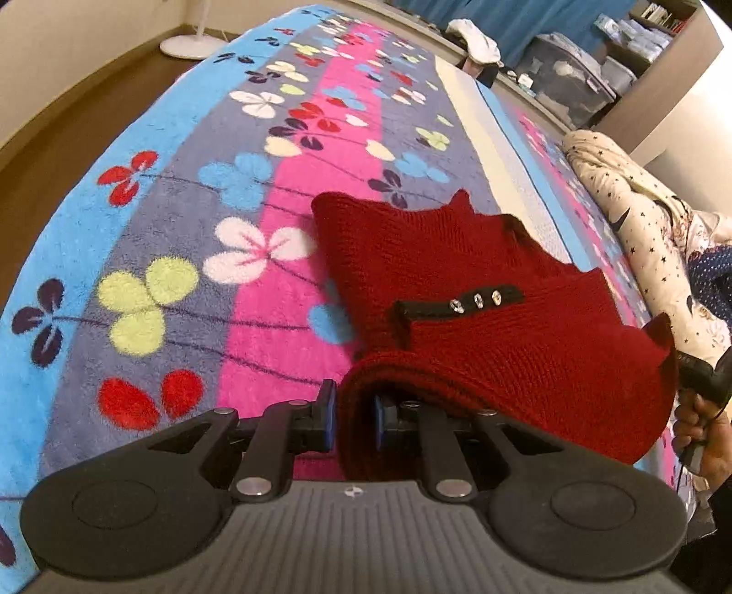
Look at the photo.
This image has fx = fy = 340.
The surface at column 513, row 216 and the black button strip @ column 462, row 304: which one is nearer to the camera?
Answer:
black button strip @ column 462, row 304
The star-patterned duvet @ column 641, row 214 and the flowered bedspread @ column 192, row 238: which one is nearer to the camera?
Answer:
flowered bedspread
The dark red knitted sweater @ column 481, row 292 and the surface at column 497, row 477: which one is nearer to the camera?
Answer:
surface at column 497, row 477
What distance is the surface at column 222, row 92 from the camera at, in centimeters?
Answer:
32.4
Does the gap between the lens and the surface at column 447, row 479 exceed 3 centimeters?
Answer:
Yes.
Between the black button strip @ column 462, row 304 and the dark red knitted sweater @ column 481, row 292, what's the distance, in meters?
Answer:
0.041
